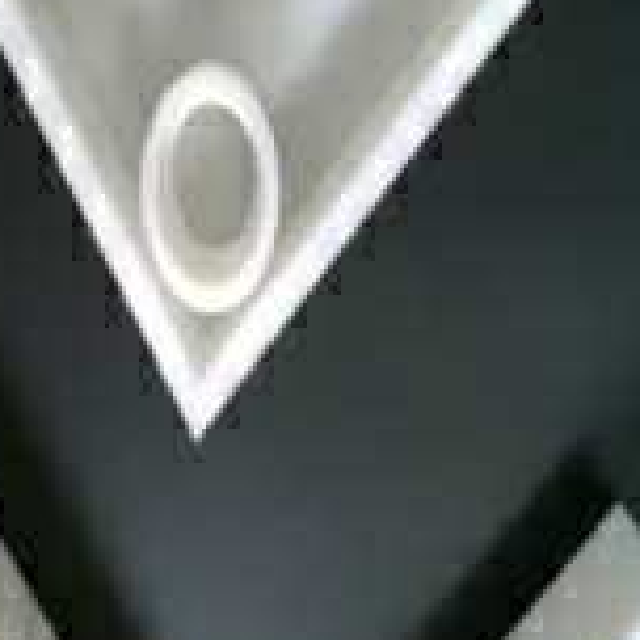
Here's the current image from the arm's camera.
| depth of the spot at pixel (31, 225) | 0.176 meters |
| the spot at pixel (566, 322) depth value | 0.197 meters |
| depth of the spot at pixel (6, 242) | 0.176 meters |
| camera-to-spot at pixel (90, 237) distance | 0.179 meters |
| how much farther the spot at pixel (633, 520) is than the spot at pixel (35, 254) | 0.031 meters |
